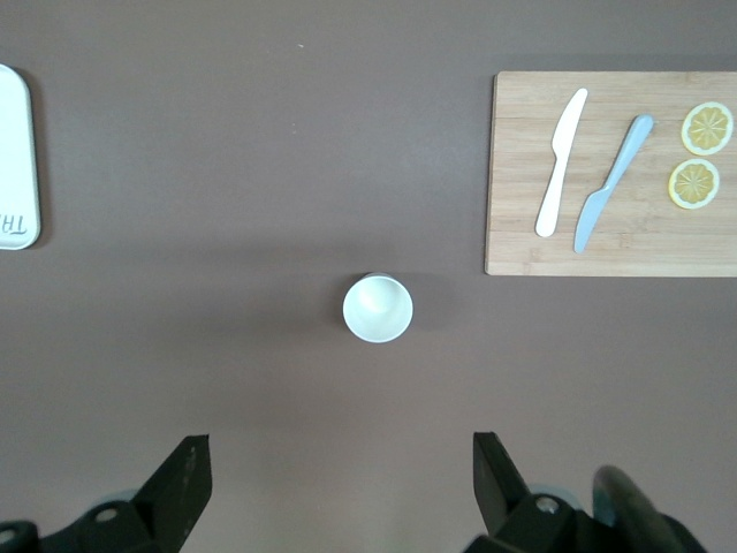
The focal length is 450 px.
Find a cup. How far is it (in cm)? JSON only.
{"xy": [378, 309], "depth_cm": 56.2}
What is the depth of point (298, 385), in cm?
59.8
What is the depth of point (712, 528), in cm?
62.7
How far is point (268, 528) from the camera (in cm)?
64.0
